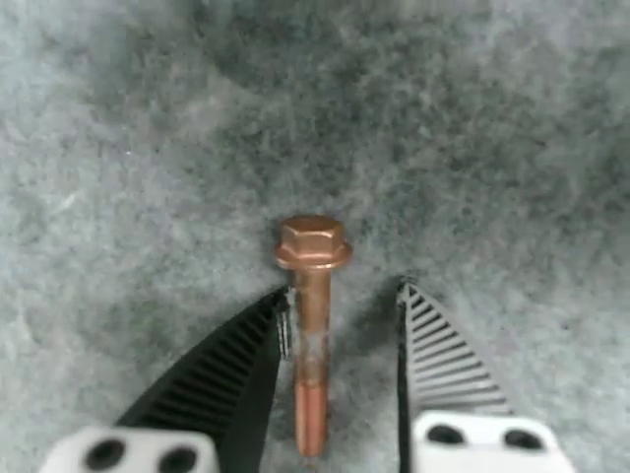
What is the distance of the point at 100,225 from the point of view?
13.5 cm

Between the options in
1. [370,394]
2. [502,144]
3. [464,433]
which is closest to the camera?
[464,433]

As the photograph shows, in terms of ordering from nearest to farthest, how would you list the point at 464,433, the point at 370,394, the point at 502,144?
1. the point at 464,433
2. the point at 502,144
3. the point at 370,394

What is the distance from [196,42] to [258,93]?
0.021 metres

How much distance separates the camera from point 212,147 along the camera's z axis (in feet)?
0.400

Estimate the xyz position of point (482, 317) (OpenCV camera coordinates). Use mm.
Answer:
(45, 22, 119)

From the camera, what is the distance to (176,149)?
0.124 meters

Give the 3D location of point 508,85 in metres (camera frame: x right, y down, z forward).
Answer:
(0.045, -0.035, 0.104)

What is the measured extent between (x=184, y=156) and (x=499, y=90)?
0.083m

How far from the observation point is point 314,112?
0.115 metres

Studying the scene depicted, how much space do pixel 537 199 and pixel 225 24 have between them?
0.090m

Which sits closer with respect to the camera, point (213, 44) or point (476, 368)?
point (476, 368)

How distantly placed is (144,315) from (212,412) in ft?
0.214

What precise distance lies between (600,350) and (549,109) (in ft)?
0.208

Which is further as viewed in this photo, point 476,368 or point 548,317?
point 548,317

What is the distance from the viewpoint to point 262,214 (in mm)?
124

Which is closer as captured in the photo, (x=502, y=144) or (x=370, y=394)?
(x=502, y=144)

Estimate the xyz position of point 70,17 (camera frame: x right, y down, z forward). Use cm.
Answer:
(-6.7, -5.9, 12.1)

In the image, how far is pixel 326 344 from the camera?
0.125m

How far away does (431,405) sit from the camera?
0.081m

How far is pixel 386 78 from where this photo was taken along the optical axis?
4.30 inches

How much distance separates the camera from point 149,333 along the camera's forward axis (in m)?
0.141
